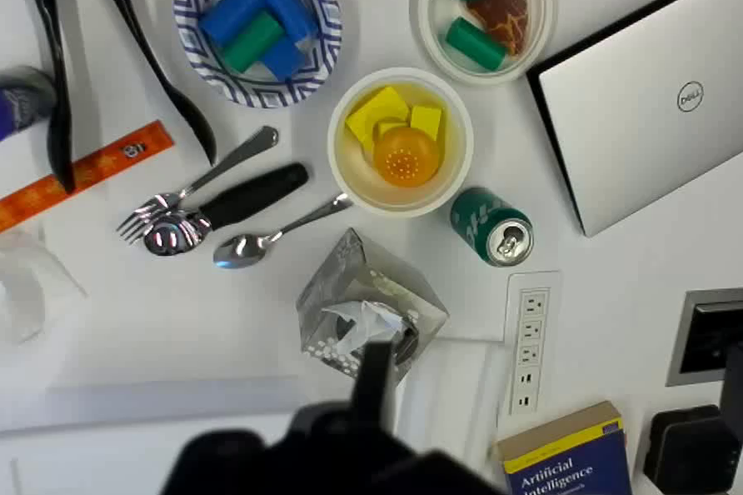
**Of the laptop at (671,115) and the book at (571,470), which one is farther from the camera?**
the book

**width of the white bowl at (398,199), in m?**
0.153 meters

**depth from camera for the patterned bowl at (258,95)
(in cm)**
59.8 centimeters

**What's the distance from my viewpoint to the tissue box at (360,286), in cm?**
66.4 centimeters

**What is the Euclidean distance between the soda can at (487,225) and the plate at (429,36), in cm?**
20.8 centimeters

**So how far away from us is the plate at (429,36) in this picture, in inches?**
25.2 inches

